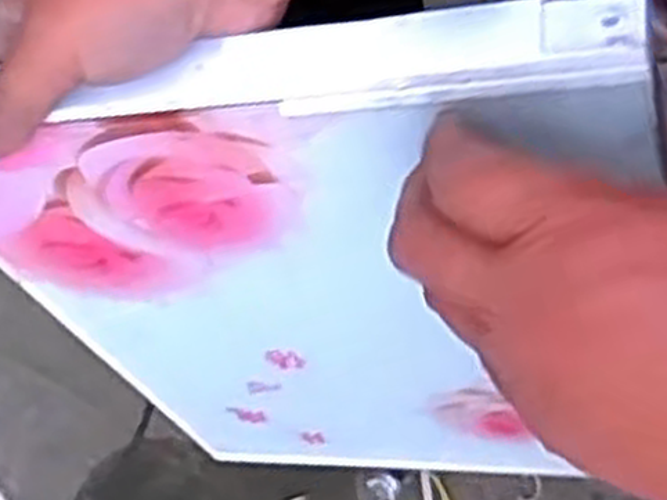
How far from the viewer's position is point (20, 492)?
0.69 m

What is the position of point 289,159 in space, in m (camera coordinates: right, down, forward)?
(-0.016, -0.033, 0.392)

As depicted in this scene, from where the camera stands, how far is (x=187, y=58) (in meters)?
0.37

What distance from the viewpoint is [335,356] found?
0.54 m

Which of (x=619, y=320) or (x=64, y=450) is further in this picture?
(x=64, y=450)

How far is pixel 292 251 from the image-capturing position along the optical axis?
45.5 cm

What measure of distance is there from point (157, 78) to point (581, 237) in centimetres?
15.7

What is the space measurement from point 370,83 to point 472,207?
0.06 meters

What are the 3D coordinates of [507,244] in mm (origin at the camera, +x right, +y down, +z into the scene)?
(47, -2, 300)

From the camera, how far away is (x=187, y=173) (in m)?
0.41

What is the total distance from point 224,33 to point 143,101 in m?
0.04

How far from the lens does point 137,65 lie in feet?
1.18

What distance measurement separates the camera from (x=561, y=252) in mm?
290

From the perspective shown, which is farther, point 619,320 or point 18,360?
point 18,360

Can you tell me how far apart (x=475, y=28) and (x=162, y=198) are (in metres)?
0.15

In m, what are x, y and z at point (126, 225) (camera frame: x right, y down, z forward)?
(-0.086, -0.011, 0.451)

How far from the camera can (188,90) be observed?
0.36 meters

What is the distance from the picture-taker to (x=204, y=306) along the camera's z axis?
20.06 inches

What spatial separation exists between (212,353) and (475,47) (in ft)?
0.90

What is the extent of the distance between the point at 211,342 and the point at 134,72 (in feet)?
0.69
